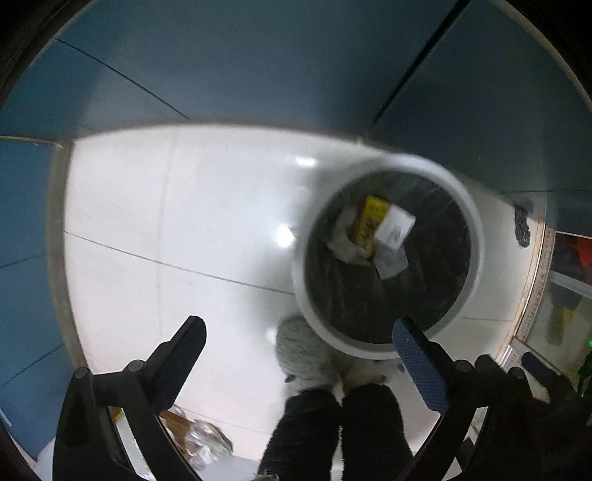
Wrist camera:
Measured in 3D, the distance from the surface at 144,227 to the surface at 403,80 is 64 centimeters.
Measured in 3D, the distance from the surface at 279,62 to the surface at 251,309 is 50 centimeters.
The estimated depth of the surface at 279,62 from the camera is 20 centimeters.
